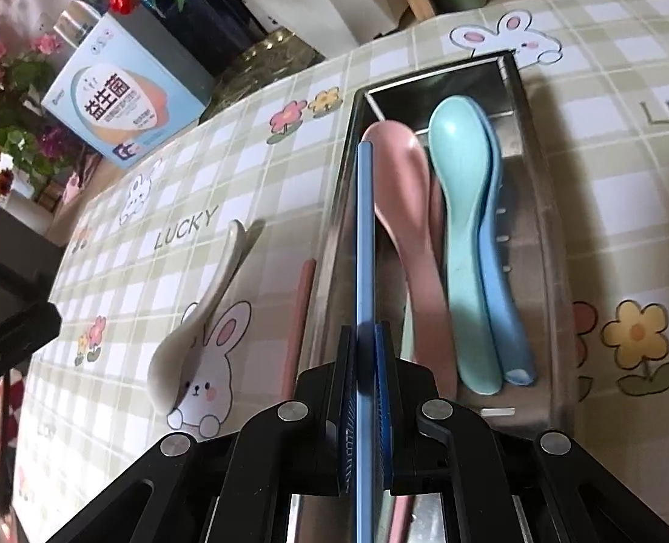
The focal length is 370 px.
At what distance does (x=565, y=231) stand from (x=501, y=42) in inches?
6.96

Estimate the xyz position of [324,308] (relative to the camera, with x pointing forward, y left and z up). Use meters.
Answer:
(0.149, 0.004, -0.015)

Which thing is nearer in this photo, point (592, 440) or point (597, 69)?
point (592, 440)

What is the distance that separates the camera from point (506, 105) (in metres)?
0.181

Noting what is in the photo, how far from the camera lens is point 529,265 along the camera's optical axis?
14.8 cm

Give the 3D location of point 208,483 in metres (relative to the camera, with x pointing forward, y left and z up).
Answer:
(0.068, 0.028, -0.046)

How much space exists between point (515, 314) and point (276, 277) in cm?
14.7

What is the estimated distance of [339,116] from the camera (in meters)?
0.279

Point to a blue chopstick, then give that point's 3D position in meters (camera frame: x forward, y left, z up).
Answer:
(366,235), at (0.140, -0.012, 0.013)

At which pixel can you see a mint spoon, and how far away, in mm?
(461, 223), 153 mm

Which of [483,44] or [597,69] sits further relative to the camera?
[483,44]

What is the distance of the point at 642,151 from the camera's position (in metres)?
0.137

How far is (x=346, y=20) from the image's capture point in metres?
0.319

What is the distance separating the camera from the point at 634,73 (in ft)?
0.505

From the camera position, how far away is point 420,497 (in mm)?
132

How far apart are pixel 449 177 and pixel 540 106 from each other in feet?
0.294

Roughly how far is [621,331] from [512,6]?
0.287 m

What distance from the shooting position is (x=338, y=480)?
0.217ft

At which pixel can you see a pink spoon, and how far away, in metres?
(410,217), 0.171 metres

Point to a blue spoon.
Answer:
(504, 283)

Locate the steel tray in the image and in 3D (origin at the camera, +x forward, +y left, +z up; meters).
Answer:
(543, 235), at (0.114, -0.072, 0.012)

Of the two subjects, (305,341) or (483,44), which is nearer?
(305,341)
